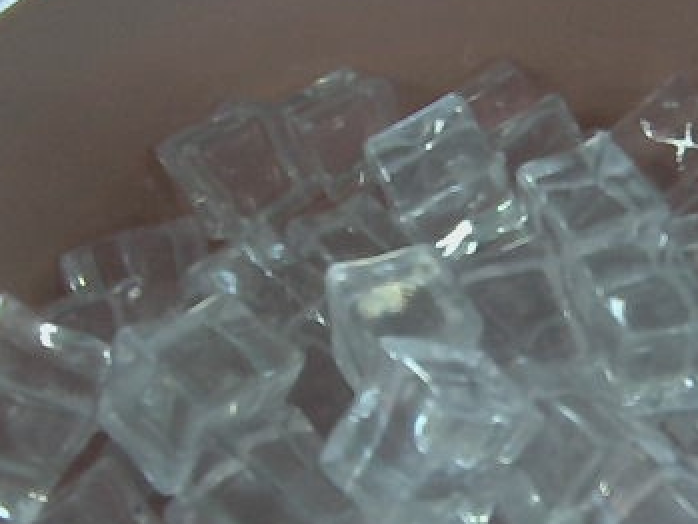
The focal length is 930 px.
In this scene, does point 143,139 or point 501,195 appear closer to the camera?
point 501,195

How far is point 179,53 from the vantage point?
9.13 inches

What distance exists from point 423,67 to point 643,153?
6.0 cm

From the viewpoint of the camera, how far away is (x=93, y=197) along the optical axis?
0.233 m

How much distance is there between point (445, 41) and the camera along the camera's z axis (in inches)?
9.27

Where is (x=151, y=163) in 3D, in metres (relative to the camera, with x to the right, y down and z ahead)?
(-0.048, -0.024, 0.240)

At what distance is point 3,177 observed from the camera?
217 mm

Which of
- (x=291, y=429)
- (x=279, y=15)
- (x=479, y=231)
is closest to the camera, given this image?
(x=291, y=429)

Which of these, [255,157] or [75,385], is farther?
[255,157]

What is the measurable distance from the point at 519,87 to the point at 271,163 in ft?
0.209

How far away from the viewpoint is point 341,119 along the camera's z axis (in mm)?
235

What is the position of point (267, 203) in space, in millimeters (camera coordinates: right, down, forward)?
(-20, -14, 232)

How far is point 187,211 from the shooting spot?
0.244 meters

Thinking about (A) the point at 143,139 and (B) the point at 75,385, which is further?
(A) the point at 143,139

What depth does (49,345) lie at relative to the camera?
197mm

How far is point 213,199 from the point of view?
0.231 meters

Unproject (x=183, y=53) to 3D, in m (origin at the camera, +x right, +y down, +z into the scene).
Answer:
(-0.039, -0.049, 0.232)

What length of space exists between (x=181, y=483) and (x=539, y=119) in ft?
0.385

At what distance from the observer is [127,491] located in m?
0.187

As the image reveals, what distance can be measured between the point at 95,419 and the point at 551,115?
4.91 inches

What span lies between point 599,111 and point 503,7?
3.4 cm

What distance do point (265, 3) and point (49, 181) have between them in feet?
0.215

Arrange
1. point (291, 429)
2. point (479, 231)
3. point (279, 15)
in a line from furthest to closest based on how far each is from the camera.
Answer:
1. point (279, 15)
2. point (479, 231)
3. point (291, 429)
